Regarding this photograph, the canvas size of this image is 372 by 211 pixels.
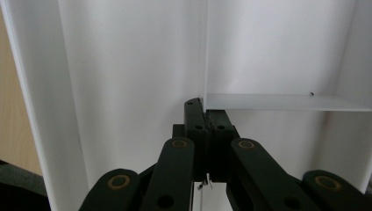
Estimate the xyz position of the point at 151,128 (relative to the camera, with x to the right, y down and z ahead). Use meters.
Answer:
(-0.032, 0.021, 0.177)

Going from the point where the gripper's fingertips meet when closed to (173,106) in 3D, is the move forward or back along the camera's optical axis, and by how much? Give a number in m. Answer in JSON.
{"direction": "forward", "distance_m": 0.057}

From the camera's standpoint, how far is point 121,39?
0.517ft

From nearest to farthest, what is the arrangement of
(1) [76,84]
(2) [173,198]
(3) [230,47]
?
(2) [173,198] → (3) [230,47] → (1) [76,84]

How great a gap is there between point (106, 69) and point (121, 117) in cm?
4.5

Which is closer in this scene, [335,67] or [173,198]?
[173,198]

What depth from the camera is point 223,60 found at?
154 millimetres

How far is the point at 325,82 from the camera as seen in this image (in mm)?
161

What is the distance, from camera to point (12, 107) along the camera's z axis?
11.55 inches

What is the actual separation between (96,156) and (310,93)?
0.207 m

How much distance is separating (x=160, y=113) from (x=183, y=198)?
0.128 metres

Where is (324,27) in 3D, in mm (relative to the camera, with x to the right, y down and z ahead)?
(106, -59, 144)

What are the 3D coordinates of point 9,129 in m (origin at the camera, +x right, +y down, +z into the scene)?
(-0.287, 0.039, 0.307)

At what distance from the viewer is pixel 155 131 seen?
0.584 feet

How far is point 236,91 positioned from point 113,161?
0.137 m

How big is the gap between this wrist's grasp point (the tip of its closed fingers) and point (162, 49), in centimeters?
7.6

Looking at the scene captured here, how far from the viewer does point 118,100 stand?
173 millimetres

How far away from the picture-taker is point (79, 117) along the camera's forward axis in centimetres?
17.9

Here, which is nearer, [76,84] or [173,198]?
[173,198]

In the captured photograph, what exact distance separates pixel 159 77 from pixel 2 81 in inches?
10.81

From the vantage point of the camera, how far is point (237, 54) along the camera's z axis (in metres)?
0.152

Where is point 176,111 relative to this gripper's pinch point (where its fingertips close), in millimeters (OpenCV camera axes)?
(-18, -2, 58)

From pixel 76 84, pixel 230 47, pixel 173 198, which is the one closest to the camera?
pixel 173 198

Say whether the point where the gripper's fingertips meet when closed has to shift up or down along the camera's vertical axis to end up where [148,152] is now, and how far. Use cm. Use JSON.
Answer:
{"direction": "down", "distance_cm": 3.8}

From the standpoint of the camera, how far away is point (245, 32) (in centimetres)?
14.4

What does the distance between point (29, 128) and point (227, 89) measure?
1.057 ft
